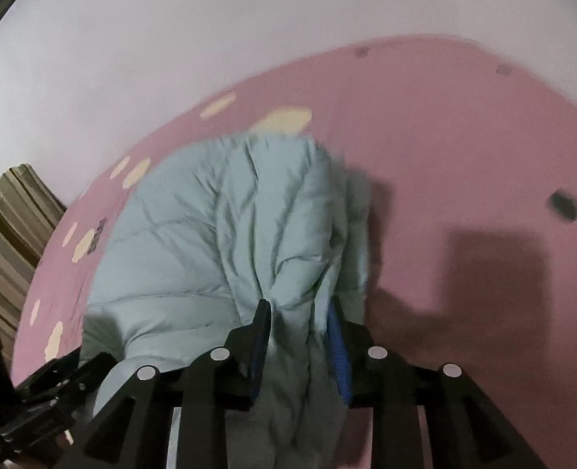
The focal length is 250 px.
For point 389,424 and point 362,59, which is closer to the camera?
point 389,424

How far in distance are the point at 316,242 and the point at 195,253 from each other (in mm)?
103

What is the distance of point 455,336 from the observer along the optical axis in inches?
4.66

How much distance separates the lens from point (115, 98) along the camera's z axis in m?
0.640

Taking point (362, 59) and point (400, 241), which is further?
point (362, 59)

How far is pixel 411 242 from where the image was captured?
0.563 feet

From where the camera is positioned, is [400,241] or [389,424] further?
[400,241]

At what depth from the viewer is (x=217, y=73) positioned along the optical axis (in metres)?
0.655

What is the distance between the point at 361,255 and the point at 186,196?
6.33 inches

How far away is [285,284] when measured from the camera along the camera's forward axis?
122 millimetres

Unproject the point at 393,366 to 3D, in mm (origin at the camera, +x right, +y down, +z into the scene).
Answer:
(33, 41, 64)

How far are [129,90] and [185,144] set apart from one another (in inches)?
18.51

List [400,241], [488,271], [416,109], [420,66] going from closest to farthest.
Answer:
[488,271] → [400,241] → [416,109] → [420,66]

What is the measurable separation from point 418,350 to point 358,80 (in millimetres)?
456

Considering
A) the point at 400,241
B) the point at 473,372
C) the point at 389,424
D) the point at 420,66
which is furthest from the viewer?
the point at 420,66

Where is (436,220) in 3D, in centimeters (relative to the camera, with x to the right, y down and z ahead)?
(11.8, -1.3, 17.3)

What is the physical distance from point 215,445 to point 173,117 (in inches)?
36.90

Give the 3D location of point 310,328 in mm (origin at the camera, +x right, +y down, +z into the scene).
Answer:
(11, 47, 119)

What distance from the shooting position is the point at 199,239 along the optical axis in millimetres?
188

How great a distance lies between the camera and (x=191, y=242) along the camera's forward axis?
187 millimetres

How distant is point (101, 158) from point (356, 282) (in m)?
1.136

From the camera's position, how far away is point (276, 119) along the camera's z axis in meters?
0.389

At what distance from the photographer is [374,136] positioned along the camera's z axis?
26.7 cm
